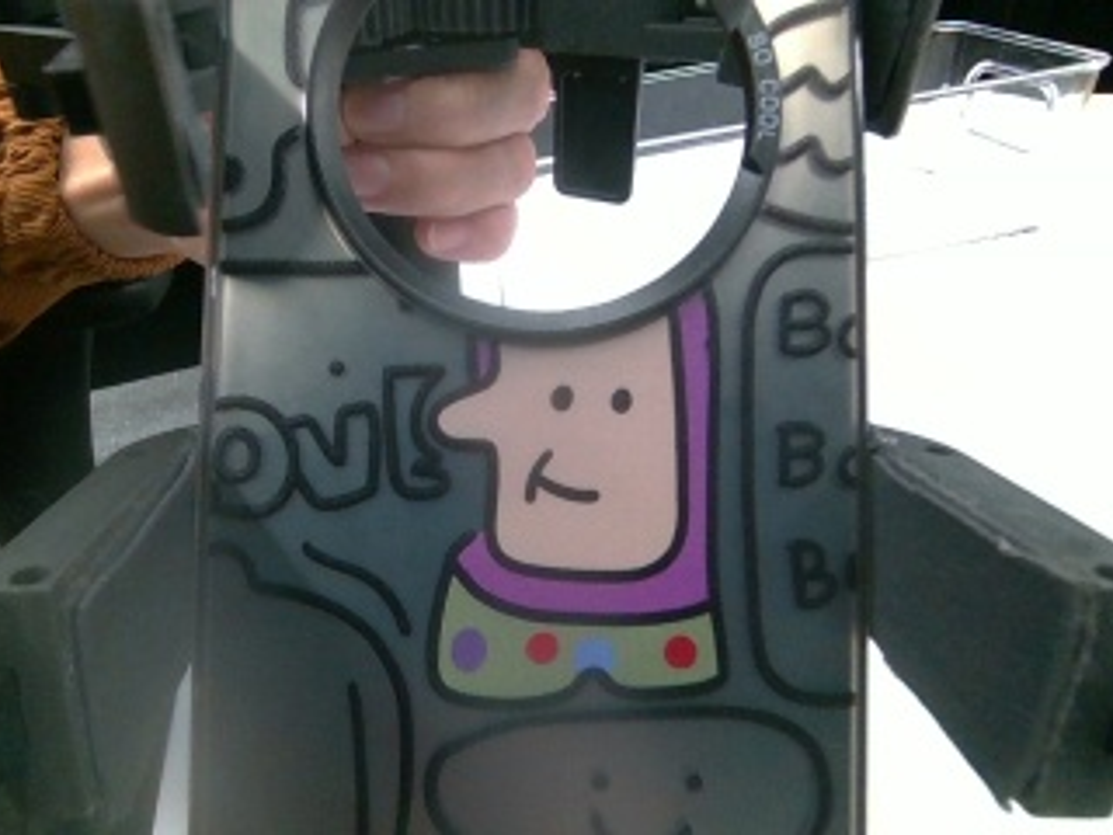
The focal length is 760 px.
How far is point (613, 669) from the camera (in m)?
0.07
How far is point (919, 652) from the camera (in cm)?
7.6
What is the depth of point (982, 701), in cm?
6.9
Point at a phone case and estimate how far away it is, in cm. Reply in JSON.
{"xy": [533, 541], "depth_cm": 7.6}
